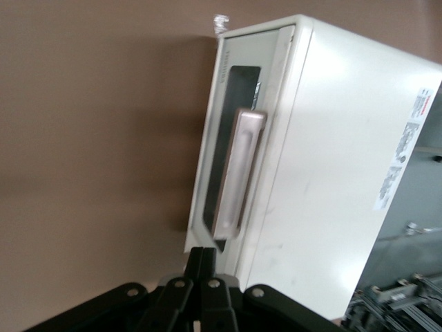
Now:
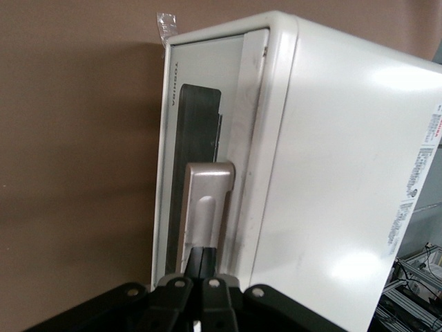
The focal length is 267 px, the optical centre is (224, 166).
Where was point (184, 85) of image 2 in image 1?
[232, 66]
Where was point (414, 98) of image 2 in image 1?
[400, 81]
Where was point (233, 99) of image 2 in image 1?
[269, 71]
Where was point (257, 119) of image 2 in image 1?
[283, 81]
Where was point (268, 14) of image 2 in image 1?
[295, 16]
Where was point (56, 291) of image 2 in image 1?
[118, 222]
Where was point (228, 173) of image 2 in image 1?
[262, 117]
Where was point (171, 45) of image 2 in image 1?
[224, 38]
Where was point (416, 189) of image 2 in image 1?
[404, 156]
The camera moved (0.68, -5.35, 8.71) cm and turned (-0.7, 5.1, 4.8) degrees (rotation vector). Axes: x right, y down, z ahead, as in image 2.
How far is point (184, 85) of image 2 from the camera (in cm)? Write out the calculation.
Same point in image 1: (232, 66)
Lens distortion: small
With the camera's turn undone = (232, 66) rotated by (0.7, -5.1, -4.8) degrees = (200, 63)
Disparity in y = 63 - 85 = -22 px
Pixels from centre = 63 - 166 = -103 px
Depth = (focal length * move down - pixels from centre * move ahead) / disparity = (267 * (-5.35) - (-103) * 8.71) / (-22) = (-1428.45 - (-897.13)) / (-22) = -531.32 / (-22) = 24.2 cm
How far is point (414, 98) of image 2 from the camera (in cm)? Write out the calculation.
Same point in image 1: (400, 81)
Lens distortion: small
With the camera's turn undone = (400, 81) rotated by (0.7, -5.1, -4.8) degrees = (361, 69)
Disparity in x = 361 - 414 = -53 px
Pixels from centre = 361 - 224 = 137 px
Depth = (focal length * move right - pixels from centre * move ahead) / disparity = (267 * 0.68 - 137 * 8.71) / (-53) = (181.56 - 1193.27) / (-53) = -1011.71 / (-53) = 19.1 cm
